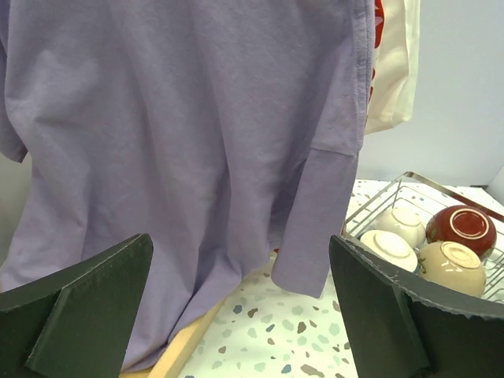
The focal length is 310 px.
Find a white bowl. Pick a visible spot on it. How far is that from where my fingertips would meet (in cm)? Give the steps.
Where the fingertips would meet: at (239, 242), depth ≈ 14.8 cm
White bowl: at (399, 220), depth ≈ 58.9 cm
Ahead = object depth − fingertip depth = 58.9 − 14.8 = 44.1 cm
Right of the fingertips ≈ 28.3 cm
Down from the fingertips ≈ 3.2 cm
Distance = √(ahead² + right² + down²) = √(44.1² + 28.3² + 3.2²) = 52.5 cm
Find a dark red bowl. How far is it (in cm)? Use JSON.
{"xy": [465, 224], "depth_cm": 53.9}
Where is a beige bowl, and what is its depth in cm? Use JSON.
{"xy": [449, 264], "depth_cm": 47.9}
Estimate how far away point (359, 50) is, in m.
0.234
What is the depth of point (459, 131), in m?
0.808
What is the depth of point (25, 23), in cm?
25.8
